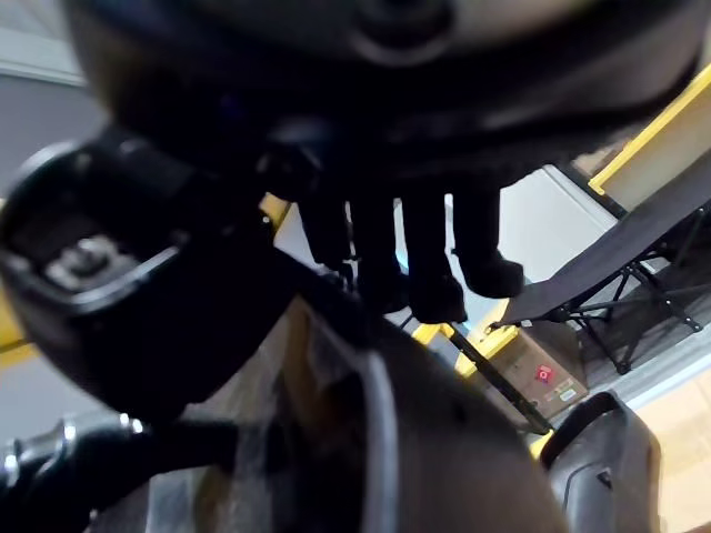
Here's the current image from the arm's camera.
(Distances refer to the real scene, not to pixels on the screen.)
Question: How far do you reckon the point at (639, 39) is from the point at (326, 370)? Round it. Reply in plain English.
Answer: A straight line from the point at (639, 39) to the point at (326, 370) would be 6 cm long.

Question: how far is the point at (284, 26) from the point at (643, 338) in real life
Round it. Reply in plain English.
Answer: The distance separating the point at (643, 338) and the point at (284, 26) is roughly 182 cm.

Question: How far is the point at (388, 334) away from the point at (281, 134)? Round it. Reply in plain English.
Answer: Taking depth into account, the point at (388, 334) and the point at (281, 134) are 4 cm apart.

Question: Range to the point at (643, 338)? Round it. Reply in plain English.
Answer: The point at (643, 338) is at a depth of 140 cm.

